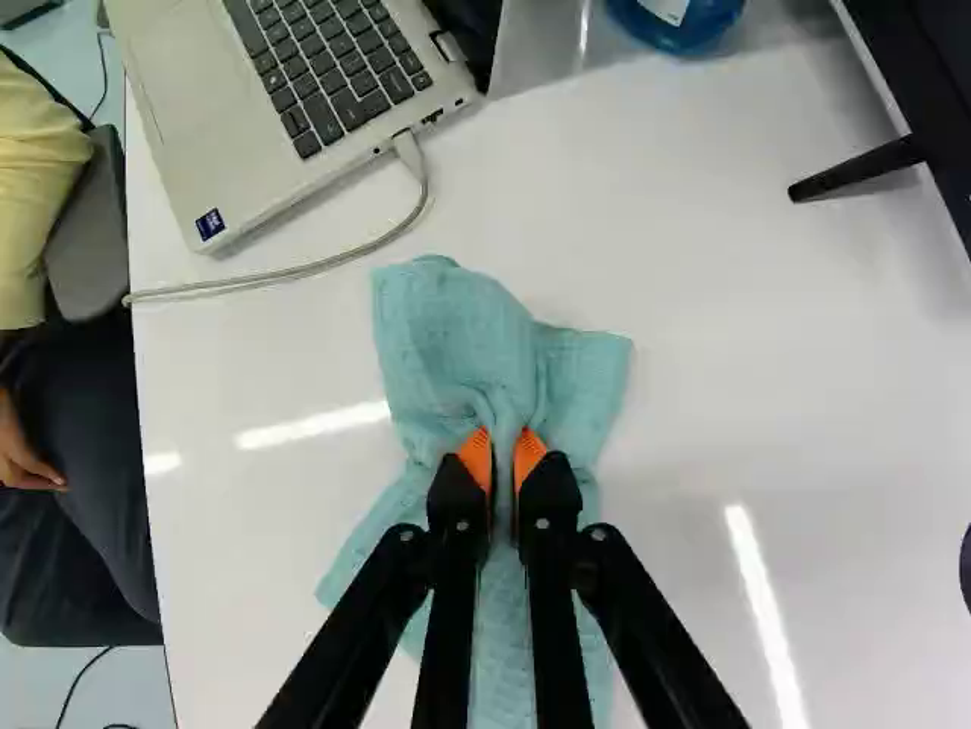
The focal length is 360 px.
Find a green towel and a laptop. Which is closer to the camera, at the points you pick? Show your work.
Green towel: pixel (466, 357), depth ~ 16.8 cm
Laptop: pixel (267, 97), depth ~ 24.9 cm
Compare the depths: 16.8 < 24.9
Answer: green towel
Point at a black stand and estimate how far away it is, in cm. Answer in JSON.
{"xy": [901, 152], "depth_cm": 18.6}
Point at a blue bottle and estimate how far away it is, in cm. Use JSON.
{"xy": [678, 26], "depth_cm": 22.1}
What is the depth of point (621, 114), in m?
0.237
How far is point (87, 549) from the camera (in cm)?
54.7
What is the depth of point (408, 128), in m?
0.236
